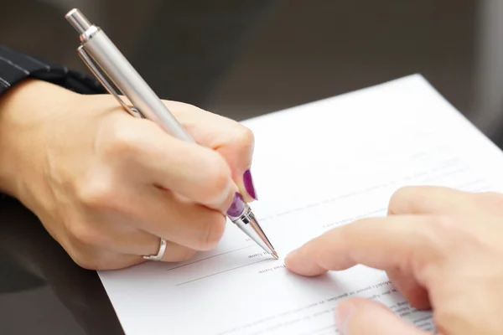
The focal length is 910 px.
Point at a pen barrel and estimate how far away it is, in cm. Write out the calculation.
Location: (132, 84)
Edges: (90, 37), (189, 141)
Span in pixels = sqrt((189 - 90)^2 + (141 - 37)^2) = 144 px
Actual span ≈ 5.9 cm
Depth = focal length * actual span / span in pixels = 910 * 5.9 / 144 = 37.3 cm
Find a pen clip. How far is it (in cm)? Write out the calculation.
Location: (105, 81)
Edges: (77, 48), (140, 117)
Span in pixels = sqrt((140 - 77)^2 + (117 - 48)^2) = 93 px
Actual span ≈ 3.9 cm
Depth = focal length * actual span / span in pixels = 910 * 3.9 / 93 = 38.2 cm
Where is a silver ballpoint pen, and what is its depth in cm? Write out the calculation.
Location: (143, 101)
Edges: (68, 13), (277, 257)
Span in pixels = sqrt((277 - 68)^2 + (257 - 13)^2) = 321 px
Actual span ≈ 13.1 cm
Depth = focal length * actual span / span in pixels = 910 * 13.1 / 321 = 37.1 cm
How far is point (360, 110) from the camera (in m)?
0.492
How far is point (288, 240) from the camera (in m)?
0.413
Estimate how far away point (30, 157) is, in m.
0.427
